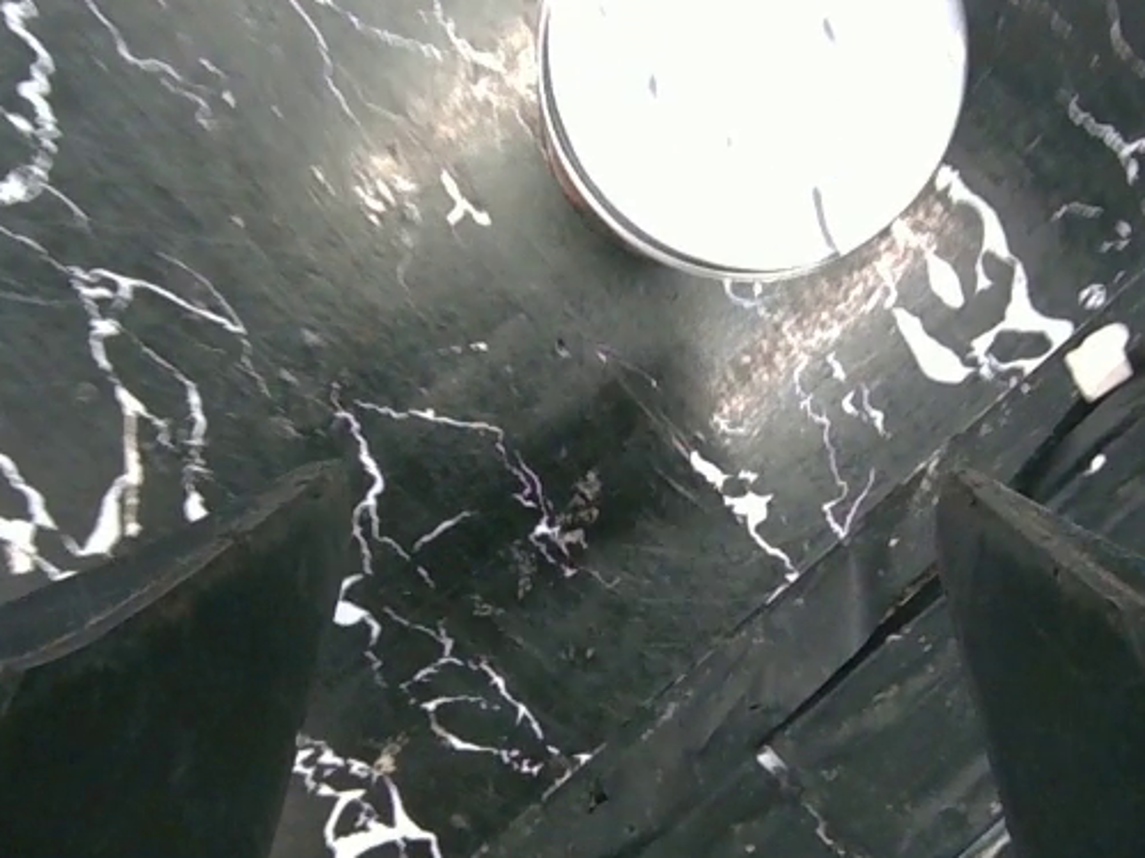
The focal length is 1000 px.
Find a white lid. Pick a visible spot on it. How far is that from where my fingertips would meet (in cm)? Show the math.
Where the fingertips would meet: pixel (638, 488), depth ≈ 14.9 cm
White lid: pixel (749, 3), depth ≈ 18.6 cm
Ahead = object depth − fingertip depth = 18.6 − 14.9 = 3.7 cm
Right of the fingertips ≈ 2.0 cm
Down from the fingertips ≈ -8.7 cm
Straight-line distance = √(ahead² + right² + down²) = √(3.7² + 2.0² + (-8.7)²) = 9.7 cm
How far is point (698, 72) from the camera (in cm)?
18.6
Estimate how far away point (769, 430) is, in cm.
26.2
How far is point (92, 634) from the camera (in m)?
0.08
